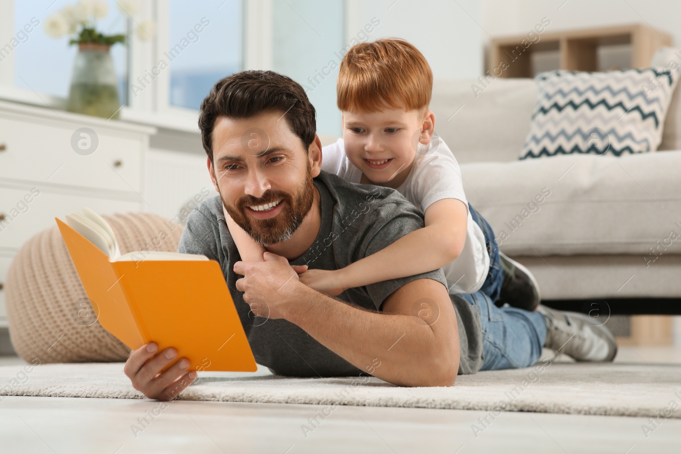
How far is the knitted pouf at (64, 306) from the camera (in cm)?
309.9
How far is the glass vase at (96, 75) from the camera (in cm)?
417.7
